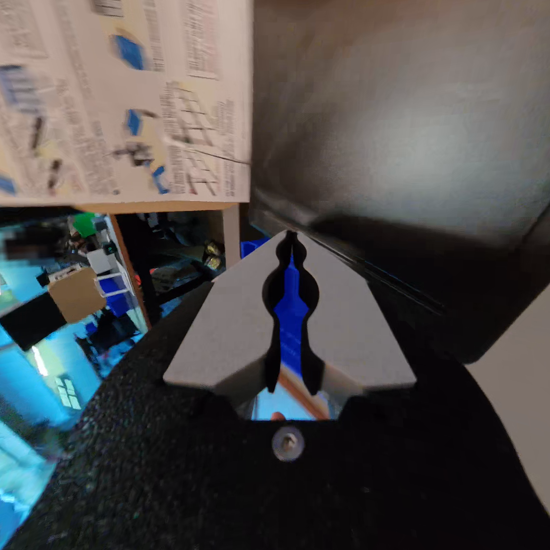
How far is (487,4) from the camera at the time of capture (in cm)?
6.7

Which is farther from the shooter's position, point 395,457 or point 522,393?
point 522,393

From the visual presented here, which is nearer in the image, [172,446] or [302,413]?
[172,446]

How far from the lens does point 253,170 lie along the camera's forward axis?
0.564 ft

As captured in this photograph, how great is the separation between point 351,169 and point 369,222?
26 millimetres

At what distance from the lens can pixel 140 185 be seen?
0.336 m

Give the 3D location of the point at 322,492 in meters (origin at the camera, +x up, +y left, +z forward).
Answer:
(-0.036, -0.008, 0.046)

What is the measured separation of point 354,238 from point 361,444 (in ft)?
0.330

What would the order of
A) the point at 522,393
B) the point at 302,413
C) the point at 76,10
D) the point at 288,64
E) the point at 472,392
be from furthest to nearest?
1. the point at 302,413
2. the point at 522,393
3. the point at 76,10
4. the point at 288,64
5. the point at 472,392

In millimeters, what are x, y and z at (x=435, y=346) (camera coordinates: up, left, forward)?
(-19, -45, 72)

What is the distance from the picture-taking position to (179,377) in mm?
69

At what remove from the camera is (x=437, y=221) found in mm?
101

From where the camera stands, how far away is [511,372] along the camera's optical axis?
0.987ft

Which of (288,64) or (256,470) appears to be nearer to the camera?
(256,470)

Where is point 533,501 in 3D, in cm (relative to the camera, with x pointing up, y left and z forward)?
(-3.9, -4.5, 4.6)

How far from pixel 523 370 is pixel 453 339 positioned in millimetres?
279

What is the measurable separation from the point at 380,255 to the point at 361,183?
0.036 meters

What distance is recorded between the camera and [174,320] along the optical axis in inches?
3.32

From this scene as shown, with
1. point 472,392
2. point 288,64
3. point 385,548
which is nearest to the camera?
point 385,548

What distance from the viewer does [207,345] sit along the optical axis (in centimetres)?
7.6

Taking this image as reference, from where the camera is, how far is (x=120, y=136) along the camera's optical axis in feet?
0.978

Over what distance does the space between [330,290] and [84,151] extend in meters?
0.340
